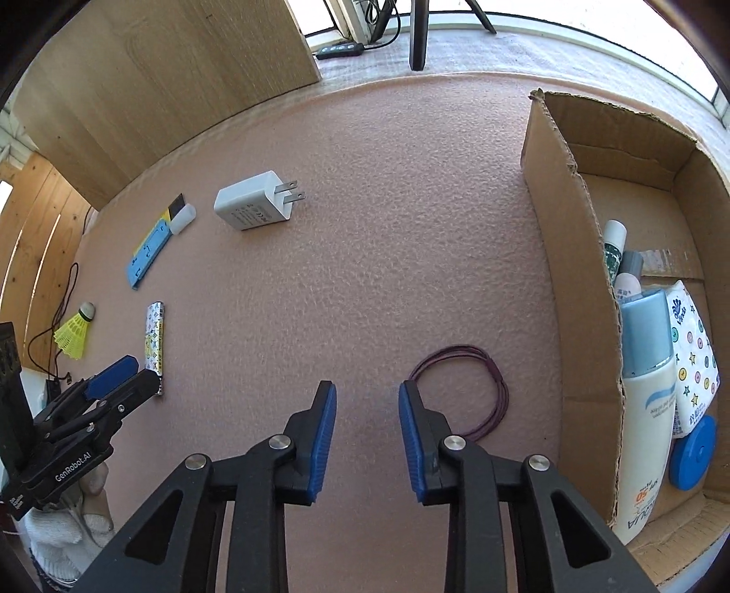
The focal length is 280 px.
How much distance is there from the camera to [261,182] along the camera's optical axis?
6.25 inches

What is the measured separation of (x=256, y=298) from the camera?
178 millimetres

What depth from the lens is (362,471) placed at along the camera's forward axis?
13.5 centimetres

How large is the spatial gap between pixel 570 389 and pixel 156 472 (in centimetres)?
31.0

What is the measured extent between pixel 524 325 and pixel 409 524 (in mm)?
123

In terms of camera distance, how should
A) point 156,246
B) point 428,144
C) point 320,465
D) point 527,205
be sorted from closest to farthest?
point 320,465, point 527,205, point 428,144, point 156,246

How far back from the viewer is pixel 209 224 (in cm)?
21.3

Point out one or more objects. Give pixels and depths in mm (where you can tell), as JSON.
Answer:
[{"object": "white charger", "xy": [253, 208], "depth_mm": 169}, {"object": "cardboard box", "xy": [570, 219], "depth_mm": 93}, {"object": "purple hair tie", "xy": [474, 392]}]

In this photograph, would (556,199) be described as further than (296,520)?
No

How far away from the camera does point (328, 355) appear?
0.510ft

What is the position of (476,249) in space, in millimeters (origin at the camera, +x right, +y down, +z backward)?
(62, -38, -147)

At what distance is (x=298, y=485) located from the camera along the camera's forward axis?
0.065m

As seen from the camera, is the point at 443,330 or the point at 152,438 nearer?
the point at 443,330

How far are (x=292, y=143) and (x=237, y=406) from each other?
0.220 m

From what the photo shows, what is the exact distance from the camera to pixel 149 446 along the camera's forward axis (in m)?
0.179

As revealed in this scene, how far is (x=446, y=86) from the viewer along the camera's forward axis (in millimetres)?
188

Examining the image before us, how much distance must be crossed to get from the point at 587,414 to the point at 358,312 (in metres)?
0.127

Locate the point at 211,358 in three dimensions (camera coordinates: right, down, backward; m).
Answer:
(-0.110, 0.030, -0.177)
